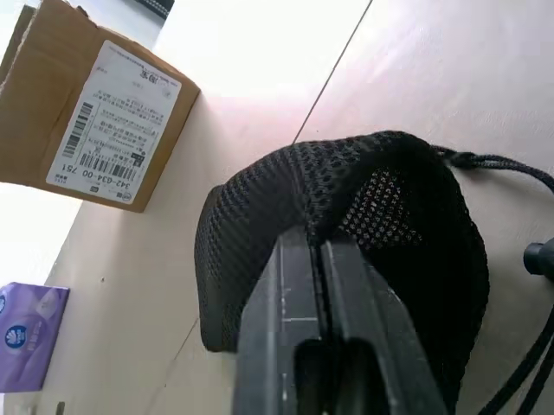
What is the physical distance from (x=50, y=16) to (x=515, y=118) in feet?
0.87

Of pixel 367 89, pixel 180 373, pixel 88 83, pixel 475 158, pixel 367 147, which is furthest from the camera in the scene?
pixel 88 83

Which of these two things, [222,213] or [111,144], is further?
[111,144]

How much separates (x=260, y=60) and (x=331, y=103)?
0.09m

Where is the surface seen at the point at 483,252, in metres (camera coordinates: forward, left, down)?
(0.105, -0.065, 0.014)

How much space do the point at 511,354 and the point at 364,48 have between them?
14.4cm

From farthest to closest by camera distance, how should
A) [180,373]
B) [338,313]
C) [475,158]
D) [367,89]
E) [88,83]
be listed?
1. [88,83]
2. [180,373]
3. [367,89]
4. [475,158]
5. [338,313]

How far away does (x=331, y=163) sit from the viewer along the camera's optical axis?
0.305 feet

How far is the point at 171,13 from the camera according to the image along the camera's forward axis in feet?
1.37

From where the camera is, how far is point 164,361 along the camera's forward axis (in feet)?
0.70

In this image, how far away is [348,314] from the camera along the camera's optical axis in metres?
0.06

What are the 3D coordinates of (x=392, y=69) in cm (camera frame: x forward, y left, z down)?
(15.2, -5.2, -6.3)

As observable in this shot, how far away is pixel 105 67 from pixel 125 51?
0.02 m

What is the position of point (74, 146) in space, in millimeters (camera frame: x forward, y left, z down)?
(259, 154, -48)

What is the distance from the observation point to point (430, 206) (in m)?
0.10

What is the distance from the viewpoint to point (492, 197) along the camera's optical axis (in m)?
0.11

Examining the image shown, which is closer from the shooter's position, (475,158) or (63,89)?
(475,158)

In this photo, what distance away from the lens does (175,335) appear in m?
0.21

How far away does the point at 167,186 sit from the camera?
11.16 inches

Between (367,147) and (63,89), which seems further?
(63,89)

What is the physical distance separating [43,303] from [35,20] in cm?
28.2

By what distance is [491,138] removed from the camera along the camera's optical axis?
113 millimetres

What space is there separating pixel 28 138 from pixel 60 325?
23.6 centimetres
